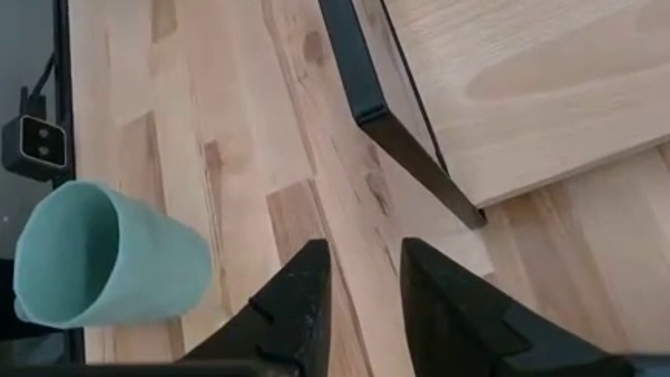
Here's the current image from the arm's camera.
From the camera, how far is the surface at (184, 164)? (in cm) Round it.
40 cm from the camera.
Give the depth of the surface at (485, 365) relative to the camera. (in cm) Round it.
Depth: 6 cm.
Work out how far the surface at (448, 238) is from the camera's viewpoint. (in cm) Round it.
Maybe 31 cm.
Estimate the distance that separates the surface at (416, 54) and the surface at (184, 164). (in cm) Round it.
Approximately 21 cm.
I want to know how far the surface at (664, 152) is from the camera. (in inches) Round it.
Looks like 11 in.
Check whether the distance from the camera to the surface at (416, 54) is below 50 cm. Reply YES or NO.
YES
